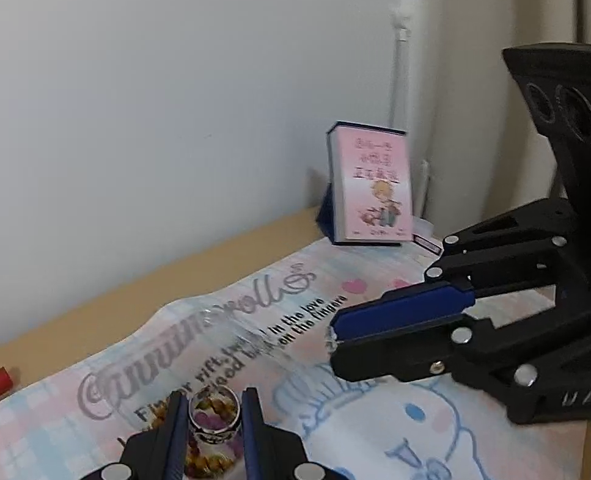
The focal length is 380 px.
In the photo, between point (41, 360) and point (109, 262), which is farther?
point (109, 262)

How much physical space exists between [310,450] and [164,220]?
0.29m

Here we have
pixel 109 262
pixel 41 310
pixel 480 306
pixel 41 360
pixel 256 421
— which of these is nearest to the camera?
pixel 256 421

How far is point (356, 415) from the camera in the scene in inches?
9.75

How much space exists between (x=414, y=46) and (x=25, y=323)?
832 millimetres

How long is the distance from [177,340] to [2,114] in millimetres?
245

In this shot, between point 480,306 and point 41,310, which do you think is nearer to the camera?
point 41,310

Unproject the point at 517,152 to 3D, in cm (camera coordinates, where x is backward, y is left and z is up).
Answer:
(-62.4, -43.2, 18.5)

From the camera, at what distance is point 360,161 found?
1.550 ft

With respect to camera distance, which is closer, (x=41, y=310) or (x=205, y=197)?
(x=41, y=310)

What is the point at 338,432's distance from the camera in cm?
22.9

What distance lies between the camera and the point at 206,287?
376 mm

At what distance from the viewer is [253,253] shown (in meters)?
0.45

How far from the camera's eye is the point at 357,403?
26.1 centimetres

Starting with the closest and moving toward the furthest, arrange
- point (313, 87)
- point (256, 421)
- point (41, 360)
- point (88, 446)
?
point (256, 421) → point (88, 446) → point (41, 360) → point (313, 87)

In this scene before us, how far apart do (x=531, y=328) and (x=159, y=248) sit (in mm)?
382

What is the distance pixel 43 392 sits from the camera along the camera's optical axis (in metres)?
0.22

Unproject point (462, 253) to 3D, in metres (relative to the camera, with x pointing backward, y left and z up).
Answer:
(-0.165, -0.079, -0.003)

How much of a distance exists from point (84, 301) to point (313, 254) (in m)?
0.27

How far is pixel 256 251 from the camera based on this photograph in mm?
458

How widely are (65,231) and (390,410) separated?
32.5cm

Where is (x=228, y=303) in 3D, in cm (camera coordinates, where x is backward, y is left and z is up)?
(-34.6, 6.2, -5.9)

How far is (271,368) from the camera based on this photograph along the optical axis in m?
0.27
